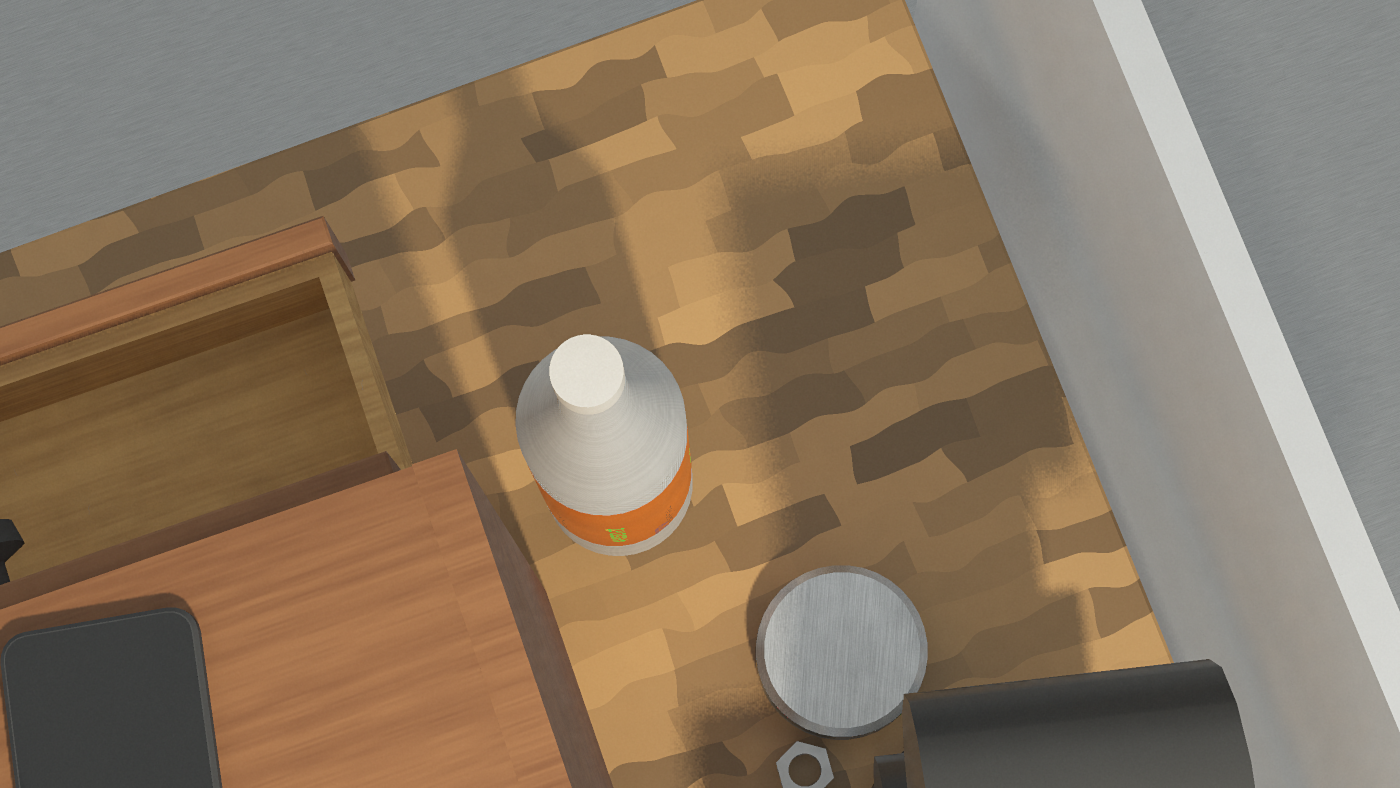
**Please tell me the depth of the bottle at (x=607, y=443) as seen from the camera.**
3.8 ft

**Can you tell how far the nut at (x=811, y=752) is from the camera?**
4.5 ft

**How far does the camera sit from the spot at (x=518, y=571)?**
3.7 ft

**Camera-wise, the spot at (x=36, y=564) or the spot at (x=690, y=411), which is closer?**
The spot at (x=36, y=564)

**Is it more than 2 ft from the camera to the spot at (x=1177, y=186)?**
Yes

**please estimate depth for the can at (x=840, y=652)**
4.4 ft

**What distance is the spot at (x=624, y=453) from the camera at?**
3.9 ft

